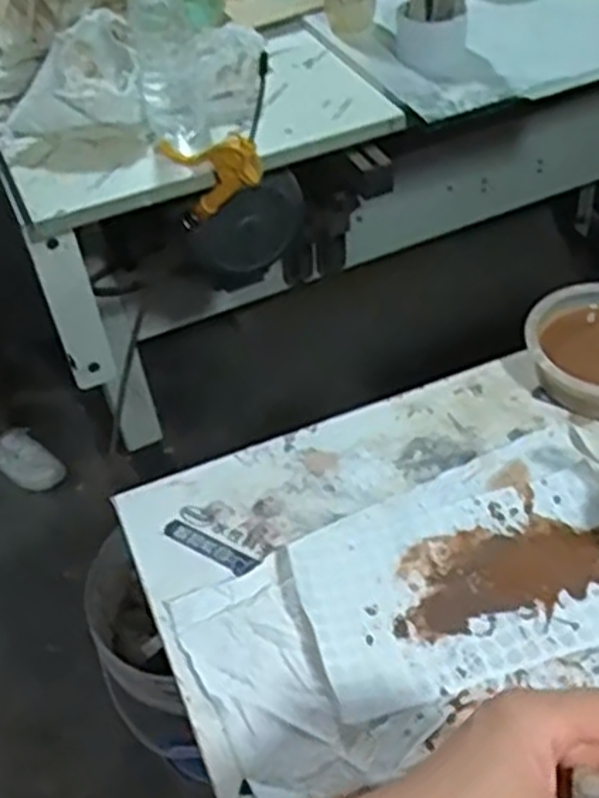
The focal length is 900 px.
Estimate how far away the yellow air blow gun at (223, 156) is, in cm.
94.0
